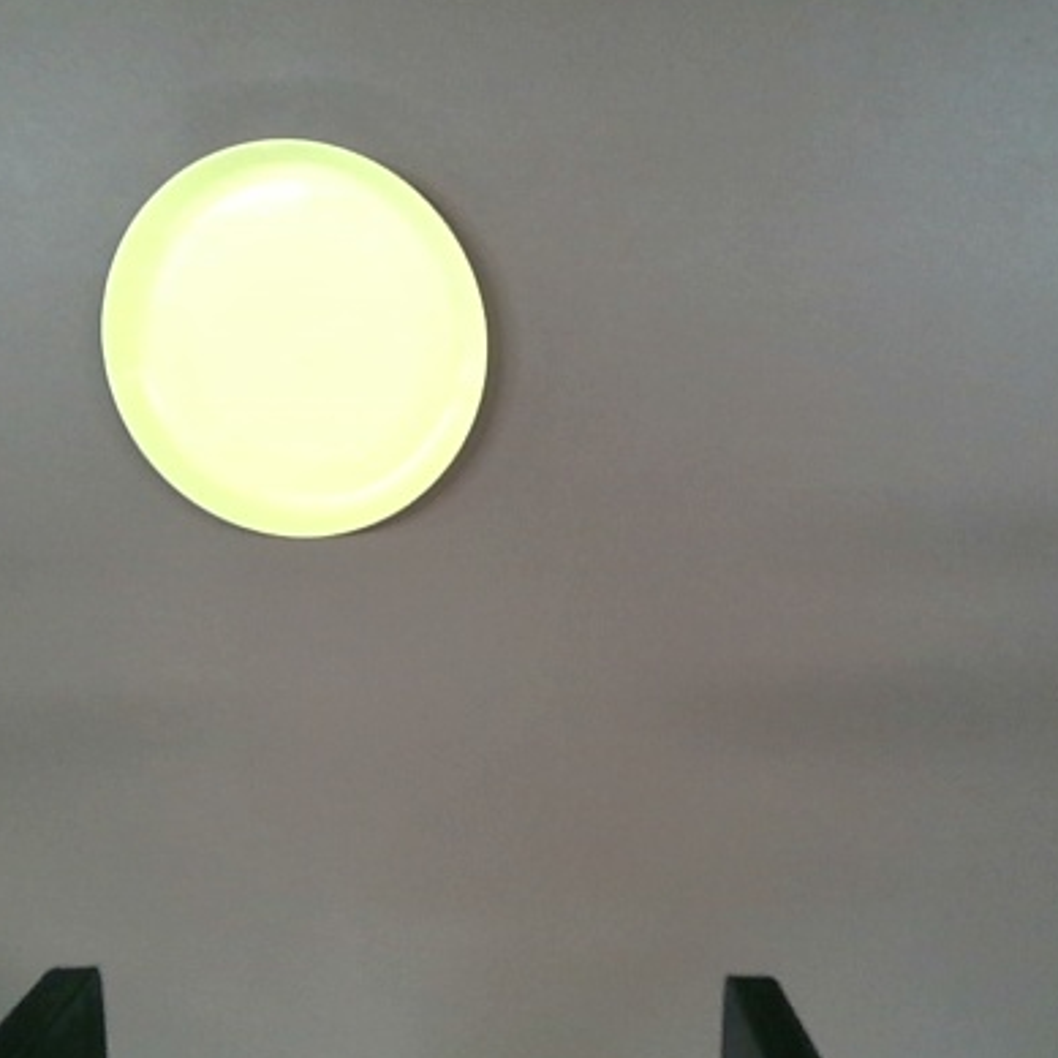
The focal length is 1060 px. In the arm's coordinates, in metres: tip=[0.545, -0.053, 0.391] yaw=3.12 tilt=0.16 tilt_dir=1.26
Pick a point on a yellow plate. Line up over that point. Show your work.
Yellow plate: pixel (289, 316)
Where the gripper would land: (499, 530)
Gap right in the picture: about -0.101 m
Gap up in the picture: about 0.107 m
Picture right, in the arm's axes = (cos(yaw), sin(yaw)) = (cos(3.12), sin(3.12)) = (-1.000, 0.022)
Picture up, in the arm's axes = (-sin(yaw), cos(yaw)) = (-0.022, -1.000)
Move = gap right * picture right + gap up * picture up = -0.101 * (-1.000, 0.022) + 0.107 * (-0.022, -1.000) = (0.099, -0.109) m
New position = tip + move = (0.545, -0.053) + (0.099, -0.109) = (0.644, -0.162) m
Length of the move = sqrt(0.099^2 + (-0.109)^2) = 0.147 m
Lined up before the move (within 0.02 m)? 0.147 >= 0.02, so no
